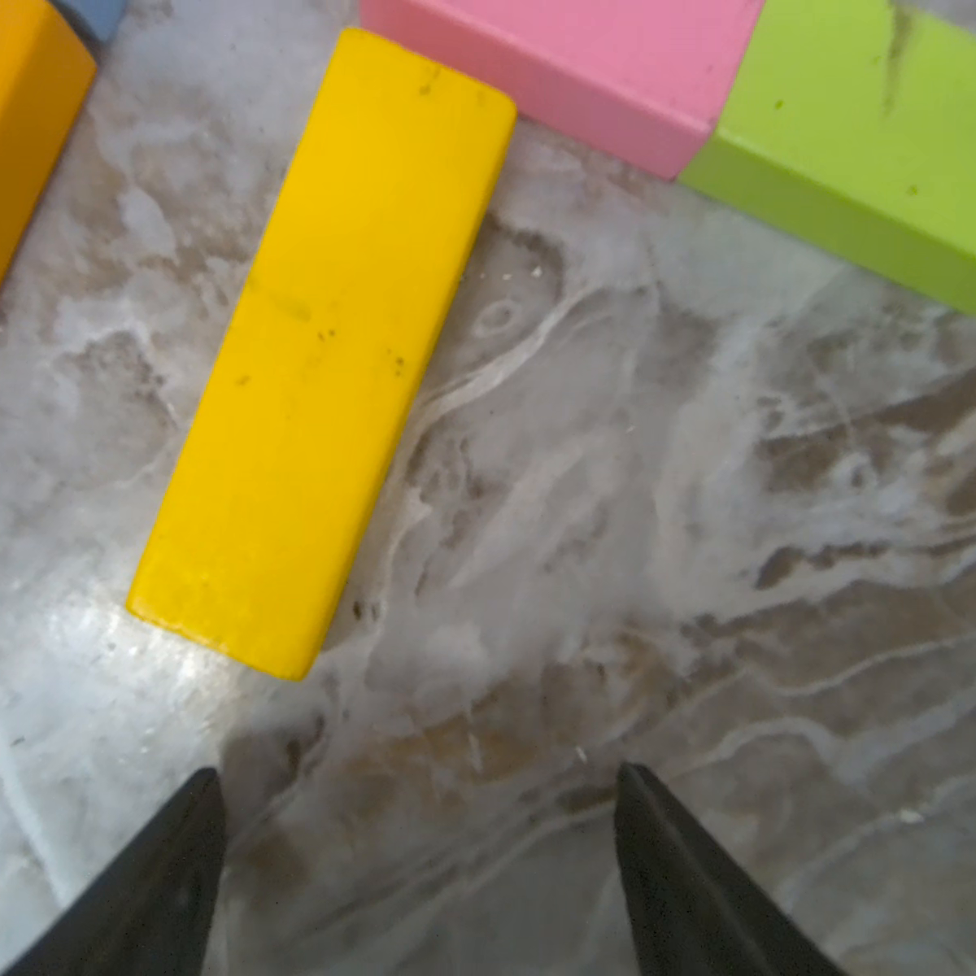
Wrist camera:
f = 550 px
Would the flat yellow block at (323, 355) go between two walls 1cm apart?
no
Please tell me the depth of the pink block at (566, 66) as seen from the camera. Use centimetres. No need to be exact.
That's 8cm.
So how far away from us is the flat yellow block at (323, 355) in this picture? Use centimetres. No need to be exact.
The depth is 8cm.
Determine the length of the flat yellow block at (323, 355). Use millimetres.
Approximately 89mm.
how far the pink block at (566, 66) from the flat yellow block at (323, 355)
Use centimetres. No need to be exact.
Around 6cm.
